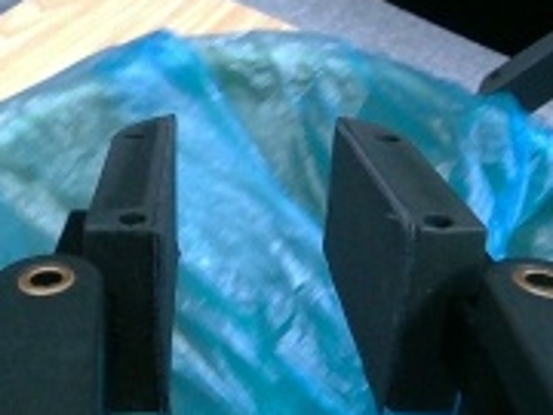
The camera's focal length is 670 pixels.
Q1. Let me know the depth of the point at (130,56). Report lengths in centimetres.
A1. Around 20.0 centimetres.

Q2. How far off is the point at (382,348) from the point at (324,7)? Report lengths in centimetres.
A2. 158.4 centimetres or so.

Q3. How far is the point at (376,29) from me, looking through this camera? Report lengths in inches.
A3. It's 61.6 inches away.

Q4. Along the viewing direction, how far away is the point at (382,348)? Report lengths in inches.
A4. Around 3.4 inches.

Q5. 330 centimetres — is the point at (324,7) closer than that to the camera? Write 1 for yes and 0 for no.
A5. 1

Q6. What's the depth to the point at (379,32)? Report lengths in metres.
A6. The point at (379,32) sits about 1.559 metres away.

